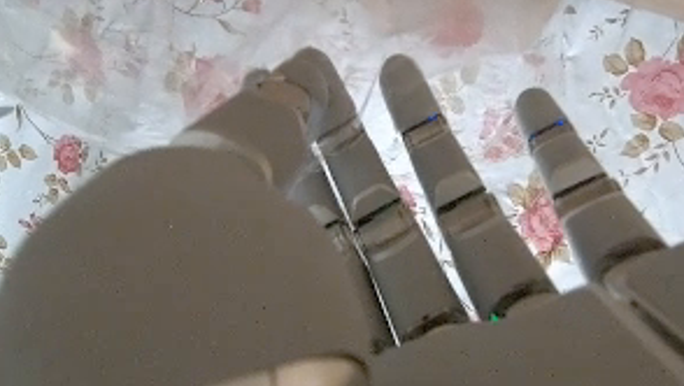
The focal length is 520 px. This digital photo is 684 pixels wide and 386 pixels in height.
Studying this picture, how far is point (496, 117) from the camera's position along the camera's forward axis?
1.754ft

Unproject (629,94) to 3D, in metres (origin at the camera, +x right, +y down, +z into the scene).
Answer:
(0.281, -0.088, 0.493)

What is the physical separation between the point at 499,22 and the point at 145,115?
430mm

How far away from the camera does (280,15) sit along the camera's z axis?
1.826 ft

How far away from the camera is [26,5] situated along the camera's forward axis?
65.0 cm

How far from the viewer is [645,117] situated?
0.492m

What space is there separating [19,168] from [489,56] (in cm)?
64.0

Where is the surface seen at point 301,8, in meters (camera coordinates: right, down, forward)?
(-0.040, -0.176, 0.546)

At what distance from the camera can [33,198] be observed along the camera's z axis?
750mm

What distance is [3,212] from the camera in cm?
76.4

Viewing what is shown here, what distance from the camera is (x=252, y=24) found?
57.3cm

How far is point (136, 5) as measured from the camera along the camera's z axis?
0.619 m

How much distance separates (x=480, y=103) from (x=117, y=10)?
1.418ft

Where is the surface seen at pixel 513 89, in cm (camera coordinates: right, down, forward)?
(17.7, -9.7, 52.5)

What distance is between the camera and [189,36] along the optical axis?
0.606m
